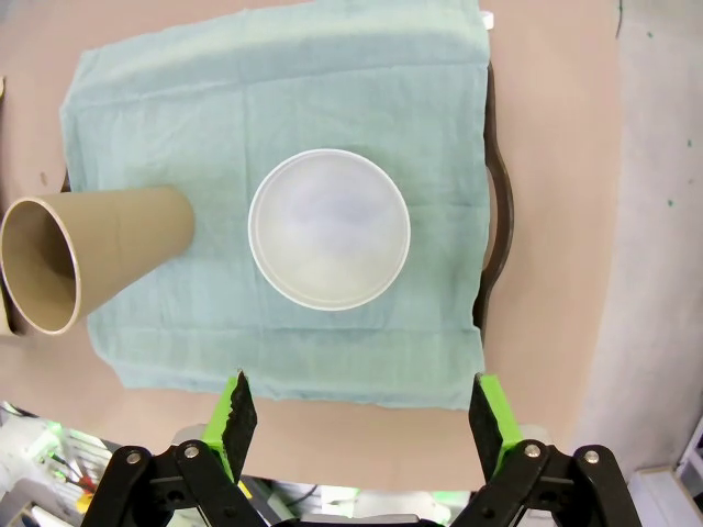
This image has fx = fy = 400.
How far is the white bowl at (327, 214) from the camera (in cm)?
28.1
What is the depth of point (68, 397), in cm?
44.1
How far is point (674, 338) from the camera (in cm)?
121.9
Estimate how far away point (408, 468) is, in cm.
39.3
